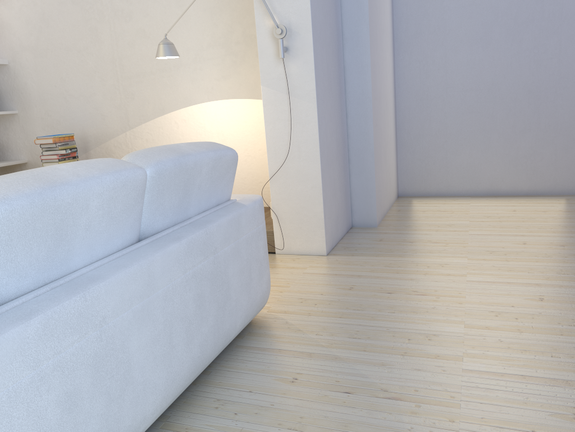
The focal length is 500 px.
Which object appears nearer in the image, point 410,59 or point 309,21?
point 309,21

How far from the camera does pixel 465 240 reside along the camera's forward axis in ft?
10.7

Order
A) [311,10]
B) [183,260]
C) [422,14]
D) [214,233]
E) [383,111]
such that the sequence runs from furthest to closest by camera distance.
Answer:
1. [422,14]
2. [383,111]
3. [311,10]
4. [214,233]
5. [183,260]

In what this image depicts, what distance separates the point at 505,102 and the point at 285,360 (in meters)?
3.43

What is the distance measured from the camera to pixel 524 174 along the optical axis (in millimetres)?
4409

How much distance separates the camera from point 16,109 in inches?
185

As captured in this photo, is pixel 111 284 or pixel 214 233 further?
pixel 214 233

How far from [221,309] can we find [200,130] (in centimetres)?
250

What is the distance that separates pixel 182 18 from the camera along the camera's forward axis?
3.91 meters

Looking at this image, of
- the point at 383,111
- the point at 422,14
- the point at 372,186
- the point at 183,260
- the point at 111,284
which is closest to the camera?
the point at 111,284

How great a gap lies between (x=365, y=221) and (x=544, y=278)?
1.47m

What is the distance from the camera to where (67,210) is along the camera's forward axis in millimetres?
1257

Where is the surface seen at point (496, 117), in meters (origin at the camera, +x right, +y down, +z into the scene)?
(1.84, -0.87, 4.38)

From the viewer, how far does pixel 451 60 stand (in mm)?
4396

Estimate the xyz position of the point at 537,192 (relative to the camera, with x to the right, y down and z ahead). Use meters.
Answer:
(2.21, -0.21, 4.41)

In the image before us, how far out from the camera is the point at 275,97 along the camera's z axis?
3.06 metres

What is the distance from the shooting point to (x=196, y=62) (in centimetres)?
395

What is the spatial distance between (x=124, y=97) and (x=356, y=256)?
2.50 m

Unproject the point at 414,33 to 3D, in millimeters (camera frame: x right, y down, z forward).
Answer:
(1136, -1628, 4448)

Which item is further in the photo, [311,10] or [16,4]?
[16,4]

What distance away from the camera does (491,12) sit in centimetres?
420

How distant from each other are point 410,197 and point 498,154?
2.83 ft

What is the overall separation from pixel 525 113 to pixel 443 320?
113 inches
